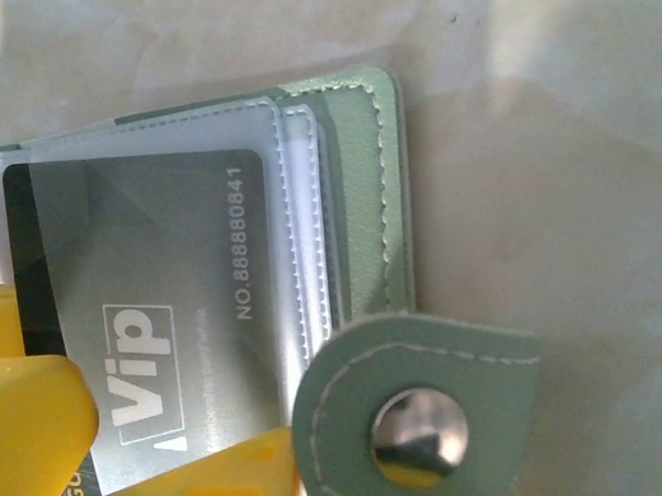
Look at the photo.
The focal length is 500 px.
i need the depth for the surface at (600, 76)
Somewhere near 66 millimeters.
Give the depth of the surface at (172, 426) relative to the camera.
The camera is 94 millimeters from the surface at (172, 426).
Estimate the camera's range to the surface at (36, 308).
I'd estimate 98 millimeters.
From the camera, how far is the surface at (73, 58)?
Close to 113 millimeters.
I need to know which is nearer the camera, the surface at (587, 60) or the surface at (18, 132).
The surface at (587, 60) is in front.
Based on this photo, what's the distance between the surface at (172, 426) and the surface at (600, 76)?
91 millimeters or so.
